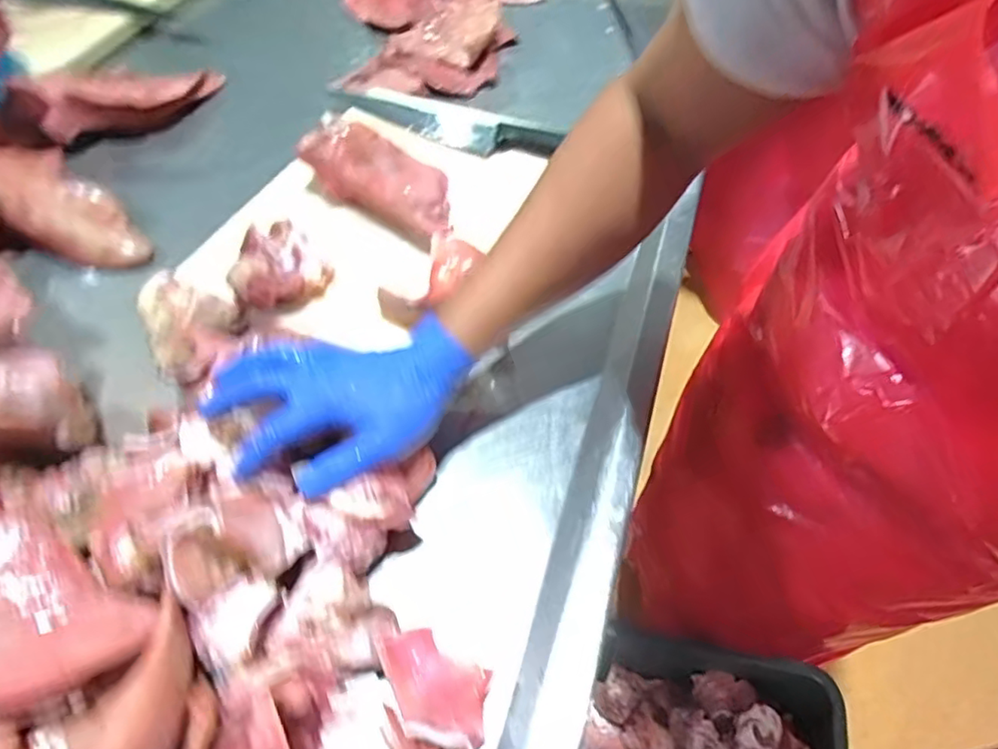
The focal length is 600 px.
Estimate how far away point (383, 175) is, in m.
0.583
